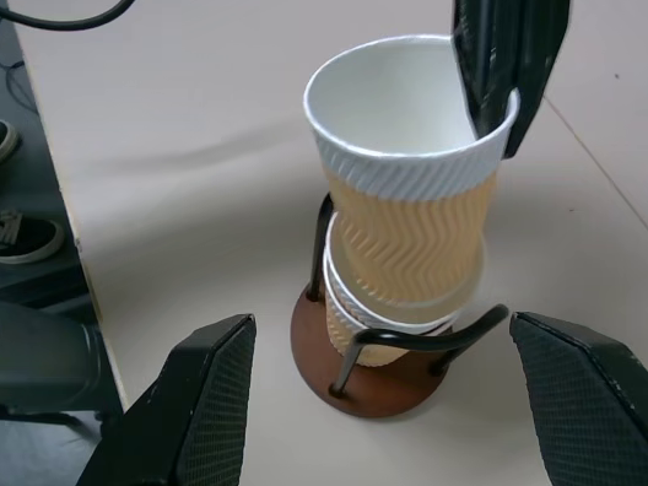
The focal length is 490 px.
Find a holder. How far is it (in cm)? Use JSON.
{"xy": [381, 392], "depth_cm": 29.1}
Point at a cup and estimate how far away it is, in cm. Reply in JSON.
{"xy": [408, 167], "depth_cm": 13.2}
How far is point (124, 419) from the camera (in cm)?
6.6
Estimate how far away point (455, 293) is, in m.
0.20
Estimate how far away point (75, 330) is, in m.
0.48
